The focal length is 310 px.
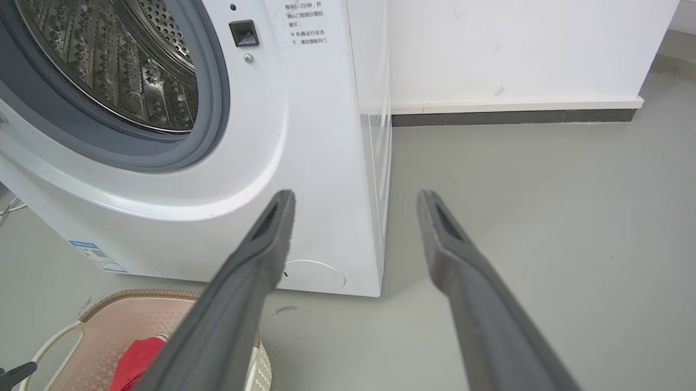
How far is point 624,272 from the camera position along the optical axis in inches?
21.89

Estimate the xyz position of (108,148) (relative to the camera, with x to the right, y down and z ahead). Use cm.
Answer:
(-33.5, -6.5, 42.5)

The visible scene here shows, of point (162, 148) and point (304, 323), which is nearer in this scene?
point (162, 148)

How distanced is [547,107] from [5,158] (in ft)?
3.78

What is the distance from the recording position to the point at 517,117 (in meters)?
0.89

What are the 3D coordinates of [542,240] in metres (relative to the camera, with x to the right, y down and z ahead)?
(0.395, 0.092, 0.628)

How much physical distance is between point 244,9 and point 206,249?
0.40 metres

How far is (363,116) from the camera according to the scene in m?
0.32

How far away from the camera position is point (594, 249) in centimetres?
59.8

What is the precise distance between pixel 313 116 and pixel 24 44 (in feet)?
1.39

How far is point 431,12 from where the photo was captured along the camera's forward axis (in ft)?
2.43

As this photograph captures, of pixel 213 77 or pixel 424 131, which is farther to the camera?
pixel 424 131

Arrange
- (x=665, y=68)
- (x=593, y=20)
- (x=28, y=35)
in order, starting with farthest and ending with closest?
(x=665, y=68) → (x=593, y=20) → (x=28, y=35)

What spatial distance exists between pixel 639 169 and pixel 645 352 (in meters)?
0.47

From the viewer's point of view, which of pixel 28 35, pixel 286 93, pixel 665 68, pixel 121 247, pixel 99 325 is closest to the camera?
pixel 286 93

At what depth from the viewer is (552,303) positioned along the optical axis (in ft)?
1.77

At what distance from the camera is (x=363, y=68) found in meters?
0.31

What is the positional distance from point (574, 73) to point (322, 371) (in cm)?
92.2

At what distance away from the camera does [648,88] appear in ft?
3.05

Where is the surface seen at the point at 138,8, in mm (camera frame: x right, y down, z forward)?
(-454, -405, 642)

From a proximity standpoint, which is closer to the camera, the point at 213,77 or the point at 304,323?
the point at 213,77

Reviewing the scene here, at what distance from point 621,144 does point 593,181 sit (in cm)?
18.8

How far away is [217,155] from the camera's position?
0.39 m
